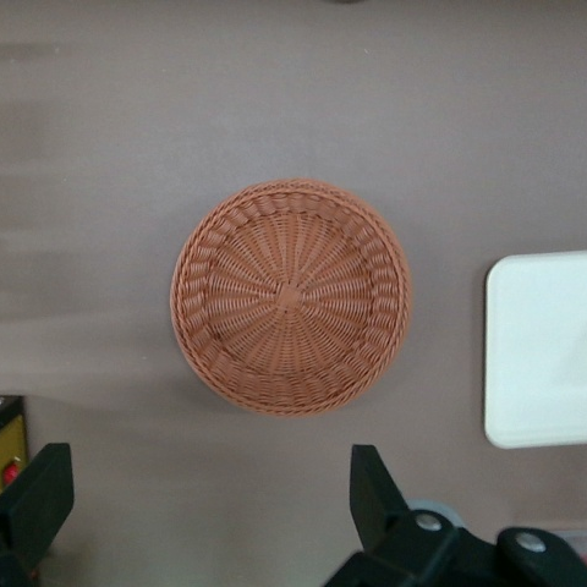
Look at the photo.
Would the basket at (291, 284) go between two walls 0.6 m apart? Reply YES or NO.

YES

